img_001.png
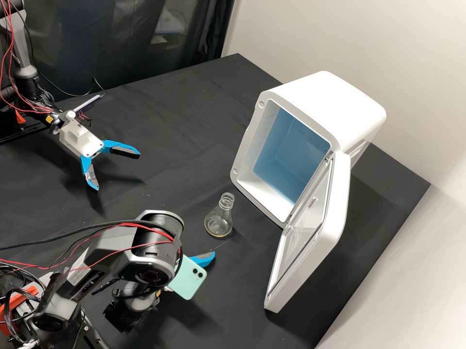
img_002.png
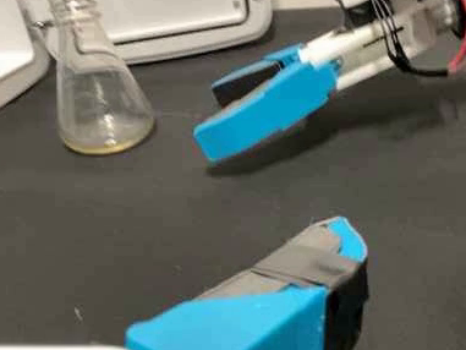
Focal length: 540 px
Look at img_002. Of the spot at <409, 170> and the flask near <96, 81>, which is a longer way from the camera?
flask near <96, 81>
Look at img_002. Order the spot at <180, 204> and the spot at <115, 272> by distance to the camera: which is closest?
spot at <115, 272>
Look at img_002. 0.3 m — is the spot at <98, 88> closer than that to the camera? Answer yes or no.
No.
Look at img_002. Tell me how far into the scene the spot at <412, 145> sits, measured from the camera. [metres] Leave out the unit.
0.405
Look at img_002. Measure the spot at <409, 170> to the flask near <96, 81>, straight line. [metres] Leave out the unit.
0.255
